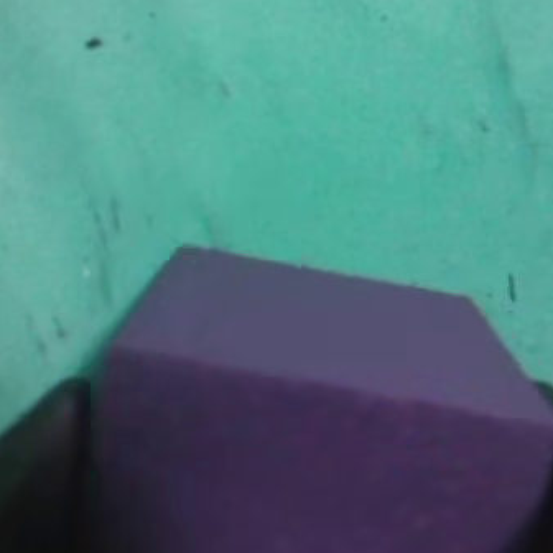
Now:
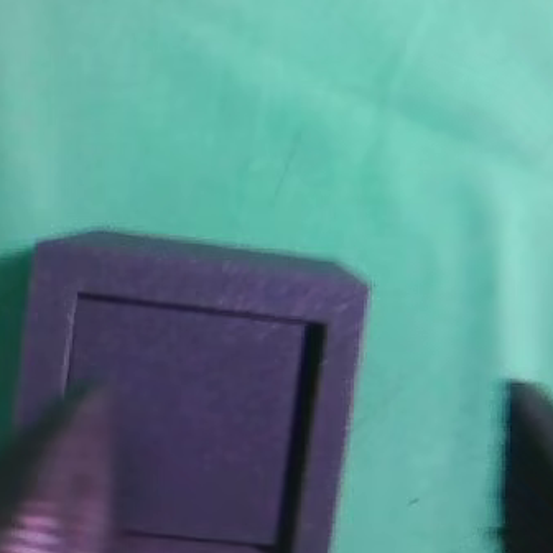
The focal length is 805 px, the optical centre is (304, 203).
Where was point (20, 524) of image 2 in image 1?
on the gripper
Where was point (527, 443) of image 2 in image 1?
on the gripper
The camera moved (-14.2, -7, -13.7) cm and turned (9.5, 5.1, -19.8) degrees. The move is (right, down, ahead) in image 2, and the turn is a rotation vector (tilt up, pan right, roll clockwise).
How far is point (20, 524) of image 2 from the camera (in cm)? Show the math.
Match in image 1: it moves with the camera, so can't triangulate
Depth ~ 7.9 cm
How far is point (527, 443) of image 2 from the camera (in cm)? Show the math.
Match in image 1: it moves with the camera, so can't triangulate
Depth ~ 9.8 cm
